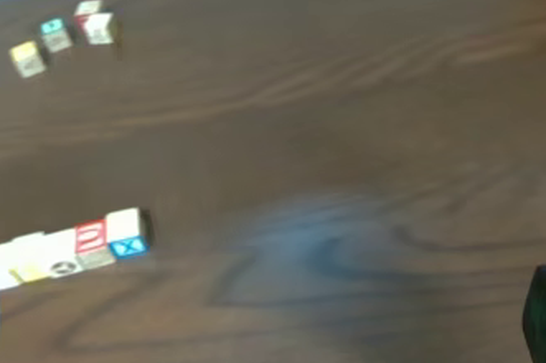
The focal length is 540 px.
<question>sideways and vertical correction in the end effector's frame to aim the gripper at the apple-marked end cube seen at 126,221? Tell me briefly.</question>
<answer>Shift 11.7 centimeters left and 21.9 centimeters down.</answer>
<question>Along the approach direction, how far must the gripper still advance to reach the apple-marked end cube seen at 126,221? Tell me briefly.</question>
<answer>The apple-marked end cube seen at 126,221 is 33.4 centimeters ahead.</answer>
